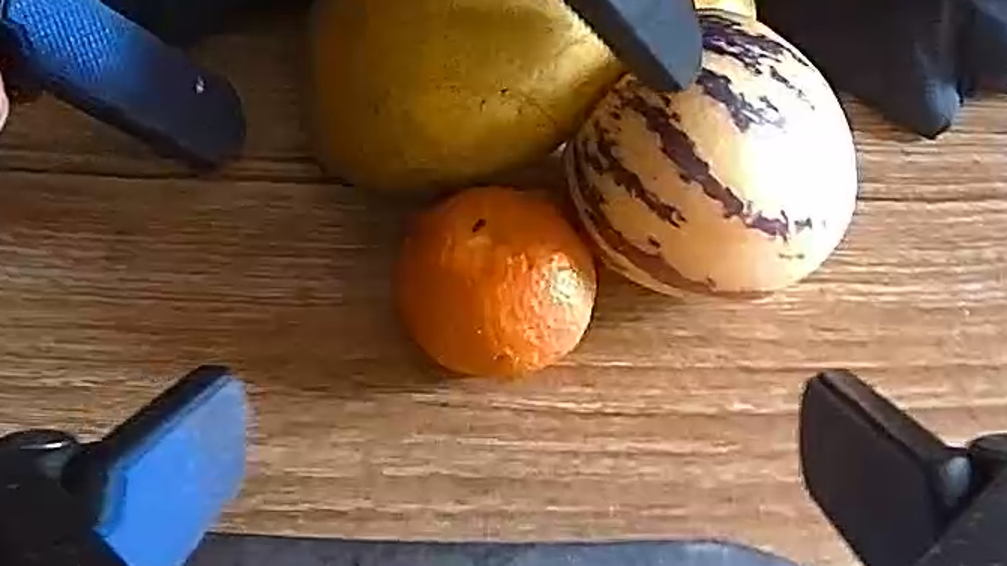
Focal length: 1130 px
If the robot picked up the striped melon @ <713, 165>, which way would it have to carry it in the image to reach the mandarin @ <498, 289>, down or up? Answer in JSON.
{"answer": "down"}
To get the striped melon @ <713, 165> onto the yellow-green fruit @ <437, 42>, is the required image direction down or up? Answer in JSON.
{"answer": "up"}
Which way, left or right, should the yellow-green fruit @ <437, 42> be dragged across the image to reach the striped melon @ <713, 165>? Answer in JSON.
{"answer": "right"}
Is the width of the mandarin @ <498, 289> larger than 20 mm? Answer in JSON.
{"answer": true}
For the mandarin @ <498, 289> to end up at the striped melon @ <713, 165>, does it shift right or left? Answer in JSON.
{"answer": "right"}
